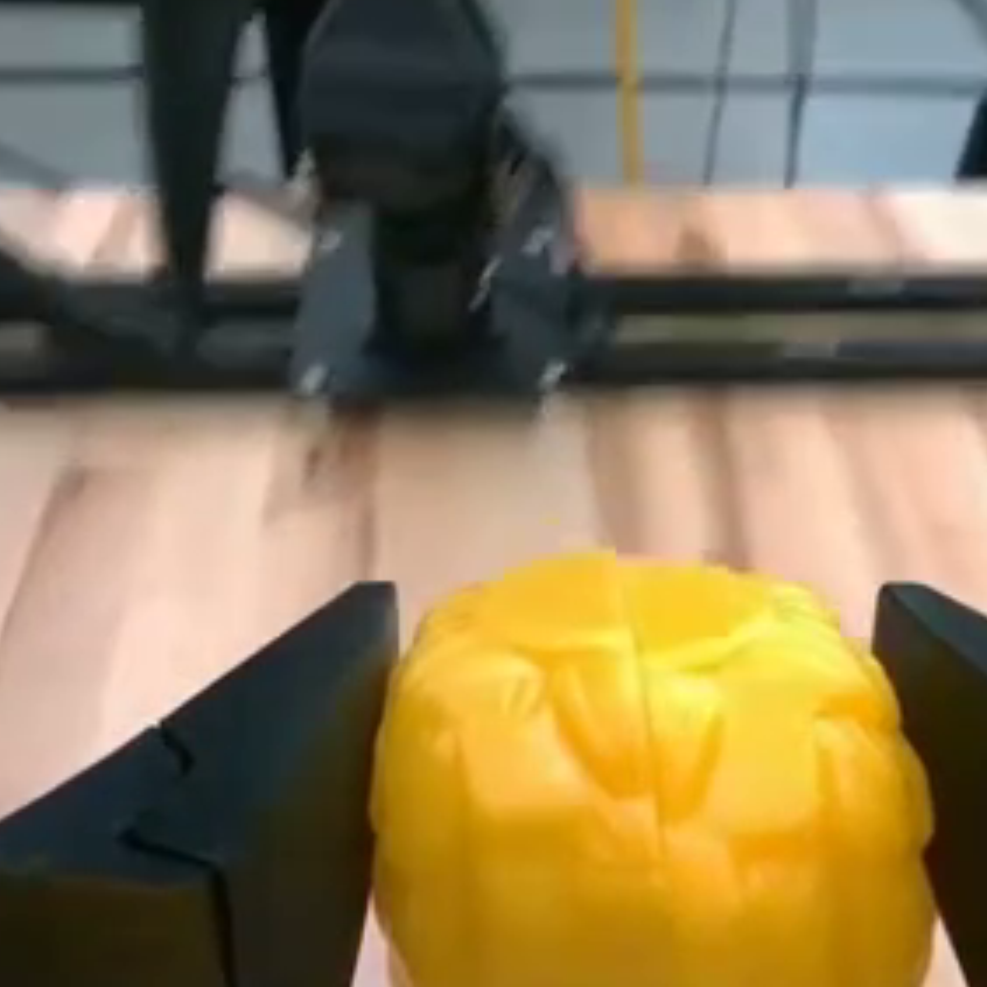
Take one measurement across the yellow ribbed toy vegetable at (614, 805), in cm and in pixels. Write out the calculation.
Real size ≈ 4.2 cm
Endpoints: (376, 805), (929, 805)
Size in pixels = 929 - 376 = 553 px
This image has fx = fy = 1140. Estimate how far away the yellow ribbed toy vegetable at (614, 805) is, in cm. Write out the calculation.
Depth = focal length · real size / size in pixels = 1140 · 4.2 / 553 = 8.7 cm
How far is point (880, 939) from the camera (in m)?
0.082
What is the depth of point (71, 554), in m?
0.462
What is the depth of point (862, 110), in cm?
272.8
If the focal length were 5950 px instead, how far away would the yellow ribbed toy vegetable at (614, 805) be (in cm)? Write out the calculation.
Depth = focal length · real size / size in pixels = 5950 · 4.2 / 553 = 45.2 cm
